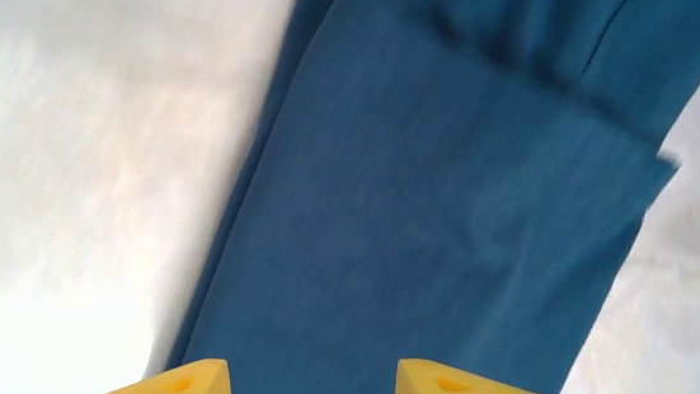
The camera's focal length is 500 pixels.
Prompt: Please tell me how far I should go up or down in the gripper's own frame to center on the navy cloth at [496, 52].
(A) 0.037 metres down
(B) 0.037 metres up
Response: B

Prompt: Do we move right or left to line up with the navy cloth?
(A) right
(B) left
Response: A

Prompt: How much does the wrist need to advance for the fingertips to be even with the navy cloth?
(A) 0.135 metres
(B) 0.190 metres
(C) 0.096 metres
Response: A

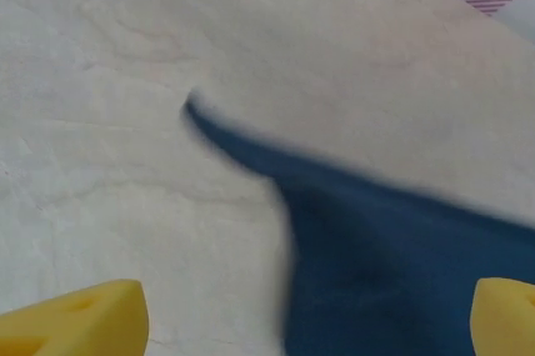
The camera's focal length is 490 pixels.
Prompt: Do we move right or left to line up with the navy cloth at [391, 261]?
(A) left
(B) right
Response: B

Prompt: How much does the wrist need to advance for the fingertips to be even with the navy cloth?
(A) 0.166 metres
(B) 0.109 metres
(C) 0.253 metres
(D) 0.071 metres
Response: C

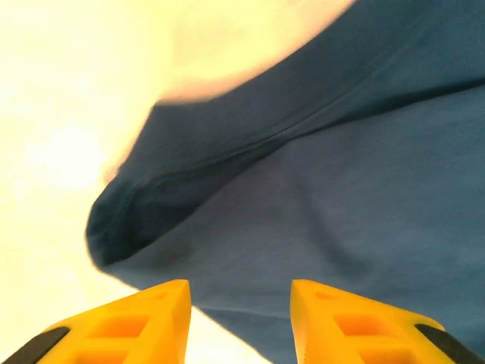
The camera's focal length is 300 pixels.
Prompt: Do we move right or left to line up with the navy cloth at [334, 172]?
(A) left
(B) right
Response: B

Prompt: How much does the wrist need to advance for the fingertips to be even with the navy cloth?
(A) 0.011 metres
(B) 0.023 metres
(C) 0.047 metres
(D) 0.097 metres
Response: C

